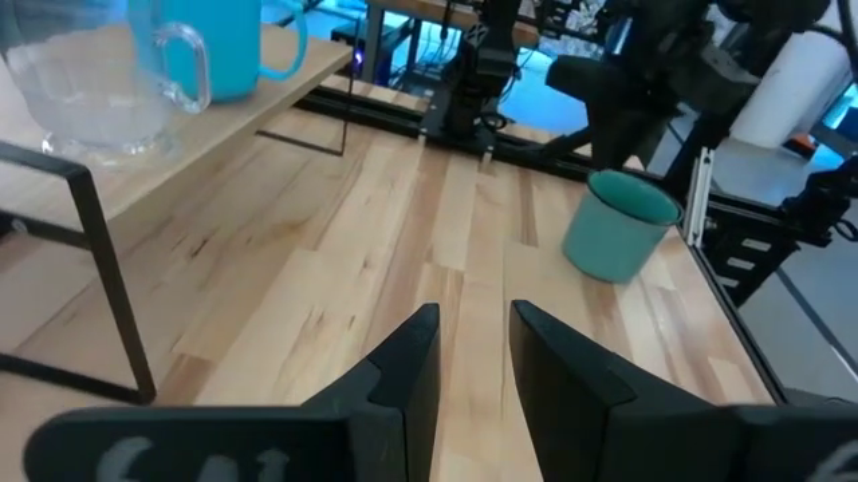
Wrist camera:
Q: After rotating the frame by 180°, which direction from the teal mug at (626,214), left or right, would you look to find the blue mug at (224,22)?
A: Right
Q: Suppose the picture is rotated 270 degrees counterclockwise. Is the blue mug at (224,22) then in the top or bottom half?
A: Top
Q: A rangefinder aimed at the handle at (174,31) accidentally measured the teal mug at (626,214) instead. Is the resulting reading for the handle at (174,31) too low or too high?
A: Too high
Q: If I pad the canvas so the handle at (174,31) ends up centred, which side needs the extra padding, left or right?
A: Left
Q: Which side edge of the frame is the handle at (174,31) closest to: right or left?
A: Left
Q: Considering only the blue mug at (224,22) and the teal mug at (626,214), is the blue mug at (224,22) in the foreground or the background?
A: The foreground
